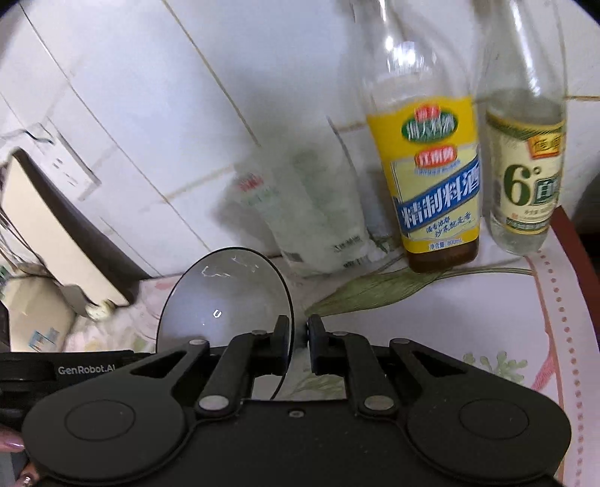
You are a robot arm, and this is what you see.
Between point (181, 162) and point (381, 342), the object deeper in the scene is point (181, 162).
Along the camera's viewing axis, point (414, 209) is nineteen centimetres out.
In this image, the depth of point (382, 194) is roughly twenty-four centimetres.
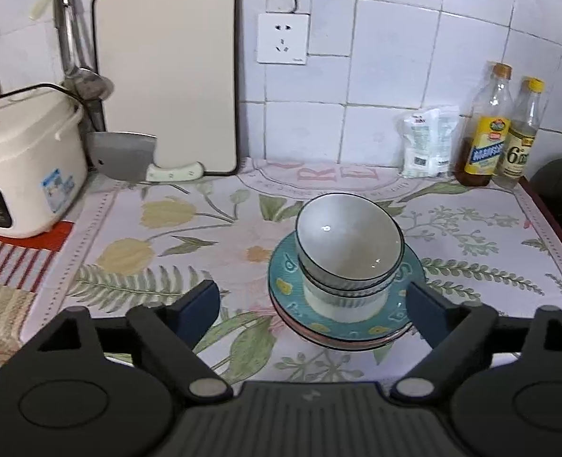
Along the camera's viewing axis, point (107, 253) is fifty-one centimetres out.
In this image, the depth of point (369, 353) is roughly thirty-nine centimetres.
